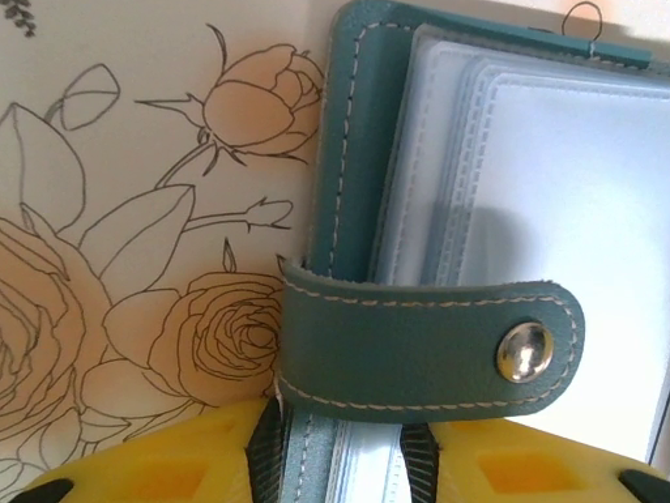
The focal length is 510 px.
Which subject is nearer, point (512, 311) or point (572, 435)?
point (512, 311)

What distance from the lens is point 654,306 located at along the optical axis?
0.107 meters

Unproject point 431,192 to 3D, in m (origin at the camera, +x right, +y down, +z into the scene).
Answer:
(0.015, -0.009, 0.080)

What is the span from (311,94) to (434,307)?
0.037 m

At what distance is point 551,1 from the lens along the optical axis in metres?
0.085

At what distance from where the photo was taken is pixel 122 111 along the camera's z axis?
0.234 feet

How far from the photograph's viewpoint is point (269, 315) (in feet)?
0.290

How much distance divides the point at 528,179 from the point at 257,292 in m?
0.049

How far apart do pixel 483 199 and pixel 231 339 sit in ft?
0.159

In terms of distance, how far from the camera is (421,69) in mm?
75

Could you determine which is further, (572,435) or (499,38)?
(572,435)

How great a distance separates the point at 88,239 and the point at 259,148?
2.9cm

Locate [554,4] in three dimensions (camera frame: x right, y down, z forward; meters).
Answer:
(0.038, -0.043, 0.086)

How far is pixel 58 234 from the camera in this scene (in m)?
0.074

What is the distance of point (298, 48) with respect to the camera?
0.076 meters

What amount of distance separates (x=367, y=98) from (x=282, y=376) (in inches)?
1.77

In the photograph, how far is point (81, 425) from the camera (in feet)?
0.278

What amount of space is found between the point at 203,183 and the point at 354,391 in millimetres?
39

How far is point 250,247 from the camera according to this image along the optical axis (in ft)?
0.274

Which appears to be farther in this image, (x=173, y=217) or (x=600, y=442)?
(x=600, y=442)

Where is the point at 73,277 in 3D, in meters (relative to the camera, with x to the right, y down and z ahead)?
(-0.040, 0.004, 0.077)
